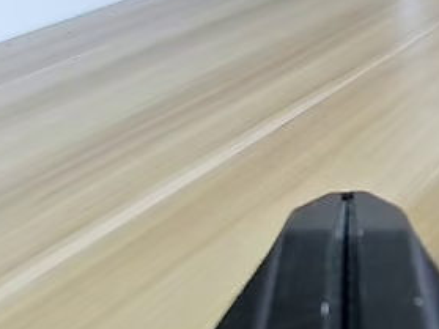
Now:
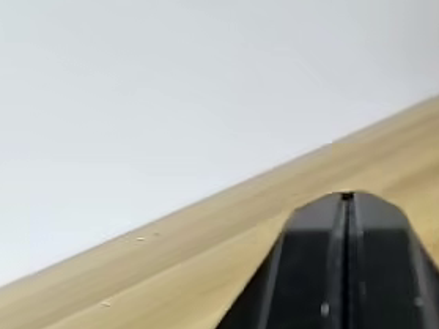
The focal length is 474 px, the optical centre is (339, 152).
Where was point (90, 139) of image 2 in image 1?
out of view
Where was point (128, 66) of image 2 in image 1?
out of view
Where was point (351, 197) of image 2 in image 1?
on the gripper
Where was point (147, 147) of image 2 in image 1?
out of view
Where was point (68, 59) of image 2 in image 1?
out of view
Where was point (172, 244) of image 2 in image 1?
out of view
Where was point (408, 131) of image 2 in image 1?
[178, 1]
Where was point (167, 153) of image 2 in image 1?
out of view
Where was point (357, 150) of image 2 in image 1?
[117, 20]
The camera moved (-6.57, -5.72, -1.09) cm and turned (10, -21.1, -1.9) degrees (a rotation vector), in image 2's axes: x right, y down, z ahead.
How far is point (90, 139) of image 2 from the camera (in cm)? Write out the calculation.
Match in image 1: out of view, so can't triangulate
Depth by eye ≈ 61.1 cm
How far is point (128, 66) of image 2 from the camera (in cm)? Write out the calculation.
Match in image 1: out of view, so can't triangulate
Depth by eye ≈ 61.7 cm
